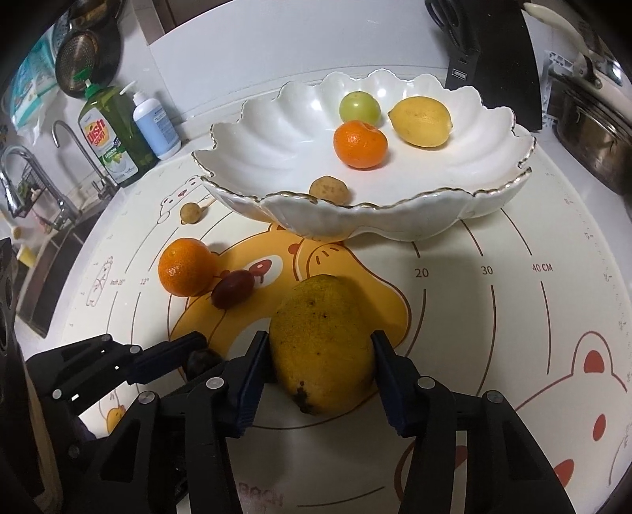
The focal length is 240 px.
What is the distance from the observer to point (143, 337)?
0.533 feet

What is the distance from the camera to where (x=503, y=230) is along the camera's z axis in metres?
0.153

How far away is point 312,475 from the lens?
96 mm

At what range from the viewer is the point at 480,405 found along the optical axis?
0.064 m

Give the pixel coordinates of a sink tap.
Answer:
(45, 174)

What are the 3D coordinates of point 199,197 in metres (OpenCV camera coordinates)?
(-0.142, -0.089, 0.254)

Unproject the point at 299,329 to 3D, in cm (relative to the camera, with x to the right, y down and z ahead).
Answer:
(-0.9, 2.5, 10.4)

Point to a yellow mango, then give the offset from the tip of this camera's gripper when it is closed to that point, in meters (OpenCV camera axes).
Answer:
(321,341), offset (0.000, -0.008, -0.031)

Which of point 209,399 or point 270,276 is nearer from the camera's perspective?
point 209,399

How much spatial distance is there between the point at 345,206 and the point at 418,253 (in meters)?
0.083

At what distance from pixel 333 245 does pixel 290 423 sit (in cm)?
12.1

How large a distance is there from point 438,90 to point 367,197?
7.20 inches

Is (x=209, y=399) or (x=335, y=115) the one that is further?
(x=335, y=115)

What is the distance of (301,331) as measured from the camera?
0.339 ft

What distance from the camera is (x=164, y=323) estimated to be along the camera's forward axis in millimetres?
166

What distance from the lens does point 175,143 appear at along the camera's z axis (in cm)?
37.1

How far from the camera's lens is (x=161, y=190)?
0.300 meters

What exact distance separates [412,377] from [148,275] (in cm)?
24.1
